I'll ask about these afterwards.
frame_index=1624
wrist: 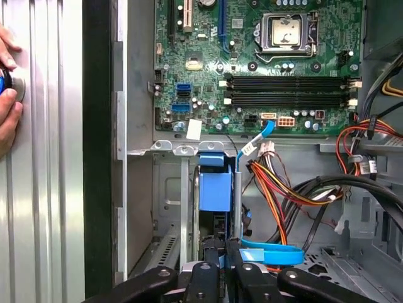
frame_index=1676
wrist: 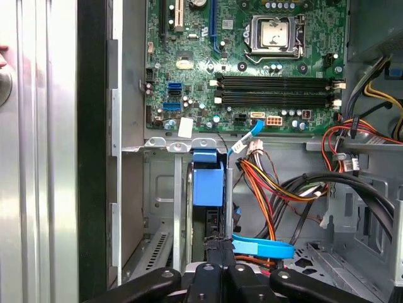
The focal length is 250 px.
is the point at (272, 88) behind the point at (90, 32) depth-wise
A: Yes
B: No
A: Yes

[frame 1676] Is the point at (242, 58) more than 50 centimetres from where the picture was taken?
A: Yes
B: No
B: No

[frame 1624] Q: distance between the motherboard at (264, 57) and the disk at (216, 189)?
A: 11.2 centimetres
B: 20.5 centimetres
B: 20.5 centimetres

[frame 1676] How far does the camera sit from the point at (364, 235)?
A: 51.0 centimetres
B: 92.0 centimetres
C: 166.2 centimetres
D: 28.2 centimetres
D: 28.2 centimetres

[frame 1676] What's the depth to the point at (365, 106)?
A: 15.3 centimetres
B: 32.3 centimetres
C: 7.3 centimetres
B: 32.3 centimetres

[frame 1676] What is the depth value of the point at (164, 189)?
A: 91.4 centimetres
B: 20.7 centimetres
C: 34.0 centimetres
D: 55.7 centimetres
C: 34.0 centimetres

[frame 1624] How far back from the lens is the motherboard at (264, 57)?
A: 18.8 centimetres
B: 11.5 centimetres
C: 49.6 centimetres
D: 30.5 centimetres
D: 30.5 centimetres

